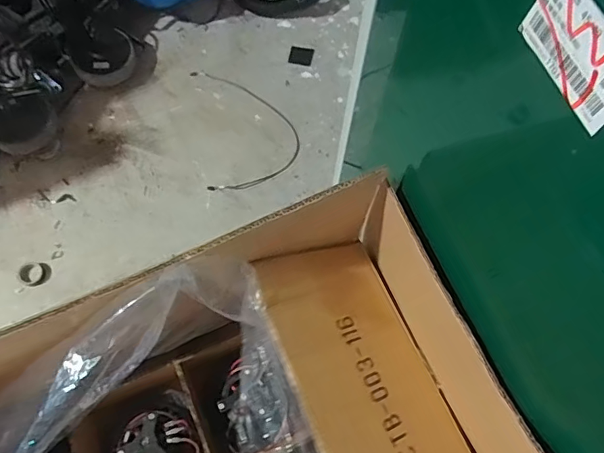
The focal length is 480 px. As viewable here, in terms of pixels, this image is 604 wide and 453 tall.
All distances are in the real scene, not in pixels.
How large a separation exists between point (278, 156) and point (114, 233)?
1.324ft

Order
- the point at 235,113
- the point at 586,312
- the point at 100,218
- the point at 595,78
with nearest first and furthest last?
1. the point at 595,78
2. the point at 586,312
3. the point at 100,218
4. the point at 235,113

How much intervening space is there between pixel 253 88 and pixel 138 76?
0.284 m

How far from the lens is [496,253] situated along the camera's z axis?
529 millimetres

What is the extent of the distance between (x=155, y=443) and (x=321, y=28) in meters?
1.092

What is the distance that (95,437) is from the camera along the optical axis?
1.891 ft

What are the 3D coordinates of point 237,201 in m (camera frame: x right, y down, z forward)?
(-0.146, -0.056, 1.080)

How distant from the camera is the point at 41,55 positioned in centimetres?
113.9

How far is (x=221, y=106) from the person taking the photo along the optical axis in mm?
1177

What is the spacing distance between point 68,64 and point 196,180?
45.1 centimetres

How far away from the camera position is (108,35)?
1.144 metres

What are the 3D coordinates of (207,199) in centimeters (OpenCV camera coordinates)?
(-21.2, -6.2, 107.8)

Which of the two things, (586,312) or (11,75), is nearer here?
(586,312)

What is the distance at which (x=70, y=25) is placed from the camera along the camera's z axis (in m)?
1.093

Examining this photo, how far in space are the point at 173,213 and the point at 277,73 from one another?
45.9 centimetres

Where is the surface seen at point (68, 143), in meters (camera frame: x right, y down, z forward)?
(-0.539, -0.191, 1.109)

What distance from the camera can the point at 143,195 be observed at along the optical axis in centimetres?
107.6

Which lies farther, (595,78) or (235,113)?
(235,113)

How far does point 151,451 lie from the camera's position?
1.845ft

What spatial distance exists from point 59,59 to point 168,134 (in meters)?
0.336

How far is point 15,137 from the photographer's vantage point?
3.527 feet

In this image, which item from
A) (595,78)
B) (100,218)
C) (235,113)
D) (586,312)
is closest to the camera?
(595,78)

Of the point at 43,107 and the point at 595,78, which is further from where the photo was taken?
the point at 43,107
